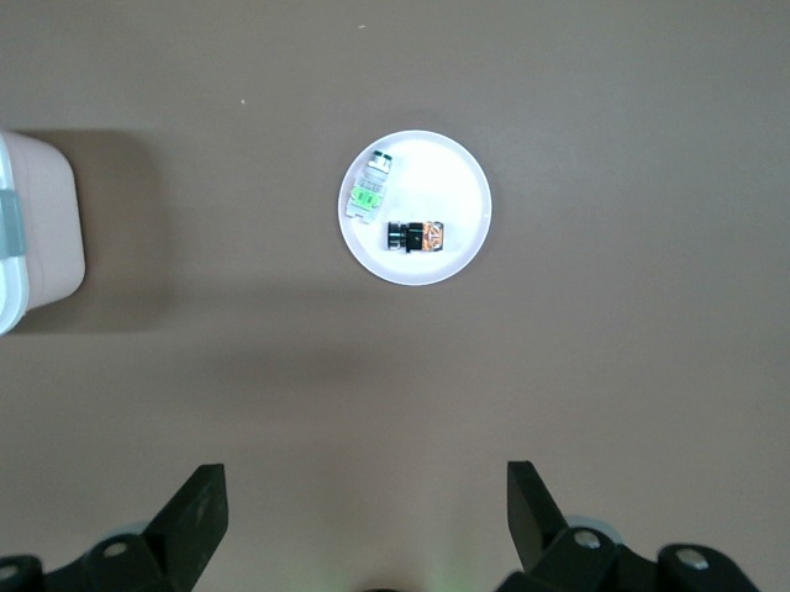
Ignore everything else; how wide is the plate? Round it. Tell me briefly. roughly 19 cm
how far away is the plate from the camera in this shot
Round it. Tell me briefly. 58 cm, roughly.
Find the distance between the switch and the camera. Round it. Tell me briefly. The camera is 58 cm from the switch.
